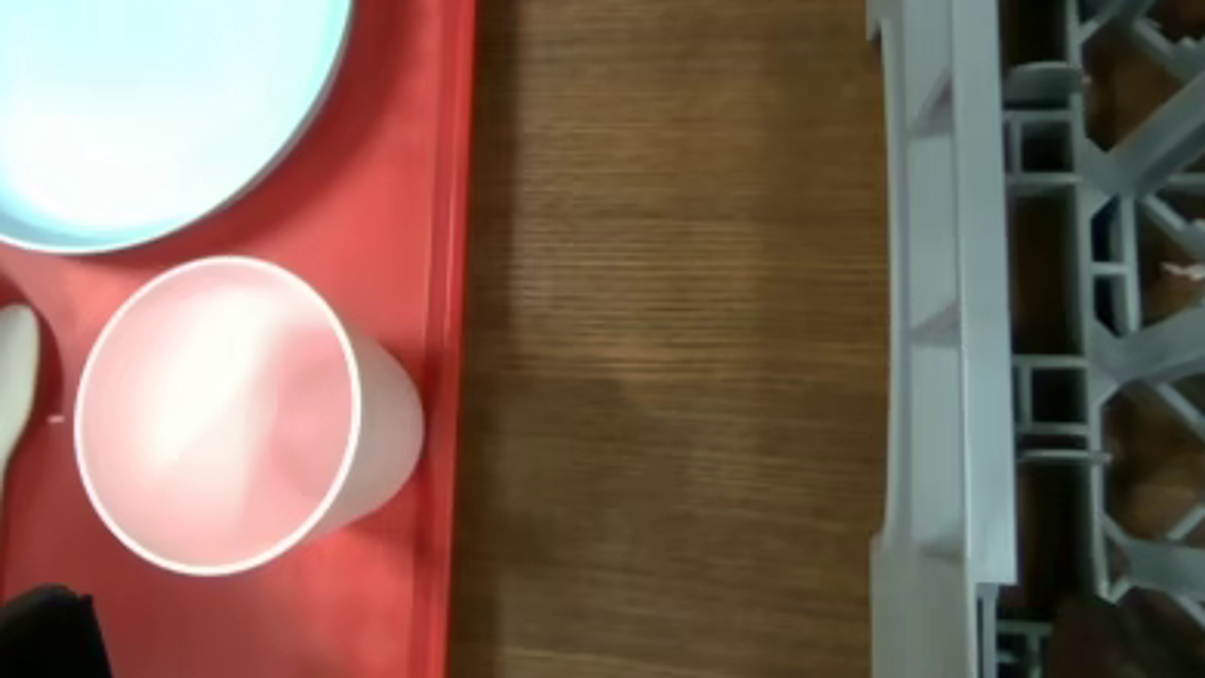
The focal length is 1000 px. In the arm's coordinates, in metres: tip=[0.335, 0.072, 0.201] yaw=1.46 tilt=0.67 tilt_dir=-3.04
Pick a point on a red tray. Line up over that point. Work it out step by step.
Red tray: pixel (288, 642)
Going straight down, the gripper lands at: (683, 542)
Gap right in the picture: about -0.124 m
Gap up in the picture: about -0.032 m
Picture right, in the arm's axes = (cos(yaw), sin(yaw)) = (cos(1.46), sin(1.46)) = (0.111, 0.994)
Picture up, in the arm's axes = (-sin(yaw), cos(yaw)) = (-0.994, 0.111)
Move = gap right * picture right + gap up * picture up = -0.124 * (0.111, 0.994) + (-0.032) * (-0.994, 0.111) = (0.018, -0.127) m
Goal = tip + move = (0.335, 0.072) + (0.018, -0.127) = (0.353, -0.055) m
Length of the move = sqrt(0.018^2 + (-0.127)^2) = 0.128 m
Lined up to begin with (within 0.02 m)? 0.128 >= 0.02, so no
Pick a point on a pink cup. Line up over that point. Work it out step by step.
Pink cup: pixel (248, 414)
Going straight down, the gripper lands at: (683, 542)
Gap right in the picture: about -0.132 m
Gap up in the picture: about 0.038 m
Picture right, in the arm's axes = (cos(yaw), sin(yaw)) = (cos(1.46), sin(1.46)) = (0.111, 0.994)
Picture up, in the arm's axes = (-sin(yaw), cos(yaw)) = (-0.994, 0.111)
Move = gap right * picture right + gap up * picture up = -0.132 * (0.111, 0.994) + 0.038 * (-0.994, 0.111) = (-0.052, -0.127) m
Goal = tip + move = (0.335, 0.072) + (-0.052, -0.127) = (0.283, -0.055) m
Length of the move = sqrt((-0.052)^2 + (-0.127)^2) = 0.137 m
Lined up to begin with (within 0.02 m)? 0.137 >= 0.02, so no
